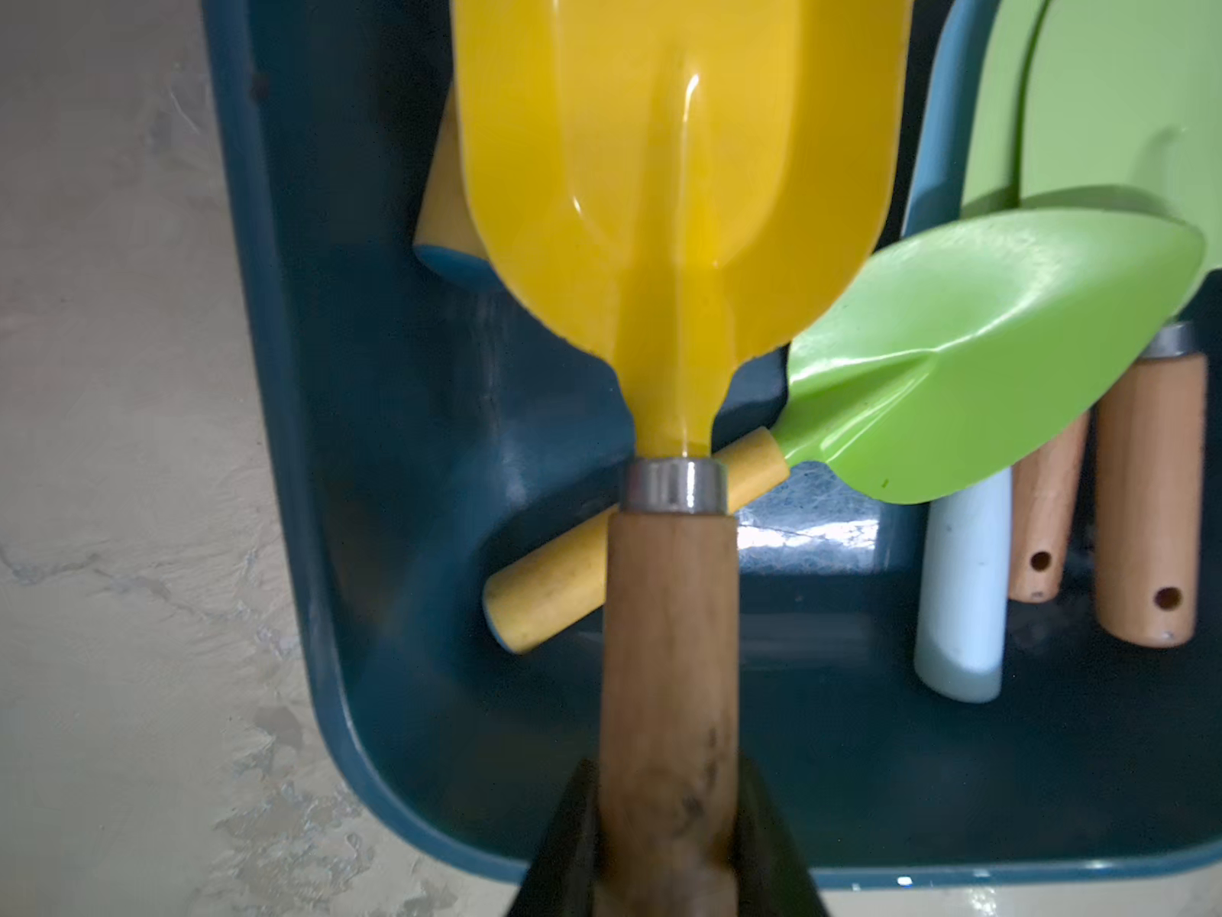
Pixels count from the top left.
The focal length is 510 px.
If the picture were gradually cropped from its left side, which of the yellow shovel or the pale handle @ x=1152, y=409 would survive longer?
=> the pale handle
If the items were listed from top to bottom as they appear in the image, would the yellow shovel come before the pale handle?
=> yes
Measuring distance in pixels from the image's bottom edge, which of the pale handle or the yellow shovel is farther?
=> the yellow shovel
To close the gap between the yellow shovel and the pale handle by moving only the yellow shovel, which way should the arm slide it in the image, left or right?
=> right
